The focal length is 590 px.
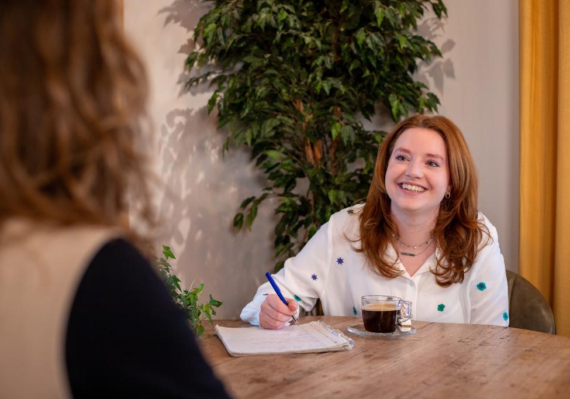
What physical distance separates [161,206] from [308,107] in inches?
36.2

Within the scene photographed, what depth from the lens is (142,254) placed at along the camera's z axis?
23.6 inches

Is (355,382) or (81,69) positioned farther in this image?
(355,382)

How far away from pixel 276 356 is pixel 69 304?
30.8 inches

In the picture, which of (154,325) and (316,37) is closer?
(154,325)

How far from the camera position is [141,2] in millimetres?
2972

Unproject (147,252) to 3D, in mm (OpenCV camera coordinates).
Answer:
(-164, 63, 696)

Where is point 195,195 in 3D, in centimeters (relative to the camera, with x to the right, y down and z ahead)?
(-47, -2, 310)

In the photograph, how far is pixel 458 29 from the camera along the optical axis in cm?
291

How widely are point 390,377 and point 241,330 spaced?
0.52 m

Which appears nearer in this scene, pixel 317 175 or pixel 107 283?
pixel 107 283

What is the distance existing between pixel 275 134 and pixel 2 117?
94.6 inches

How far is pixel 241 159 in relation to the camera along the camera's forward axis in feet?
10.5

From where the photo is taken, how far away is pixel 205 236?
3.14 m

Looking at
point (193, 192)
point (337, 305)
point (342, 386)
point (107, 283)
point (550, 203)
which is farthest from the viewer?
point (193, 192)

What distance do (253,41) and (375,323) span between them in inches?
72.6

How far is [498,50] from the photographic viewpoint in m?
2.77

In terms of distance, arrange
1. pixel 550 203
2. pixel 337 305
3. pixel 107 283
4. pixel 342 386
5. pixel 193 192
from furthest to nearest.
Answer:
pixel 193 192
pixel 550 203
pixel 337 305
pixel 342 386
pixel 107 283

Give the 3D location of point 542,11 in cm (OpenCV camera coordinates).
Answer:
(111, -81, 253)

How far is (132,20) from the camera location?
2956mm

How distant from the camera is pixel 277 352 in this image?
1.26 metres

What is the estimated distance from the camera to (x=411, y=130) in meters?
2.02

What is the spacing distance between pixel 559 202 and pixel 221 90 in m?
1.60
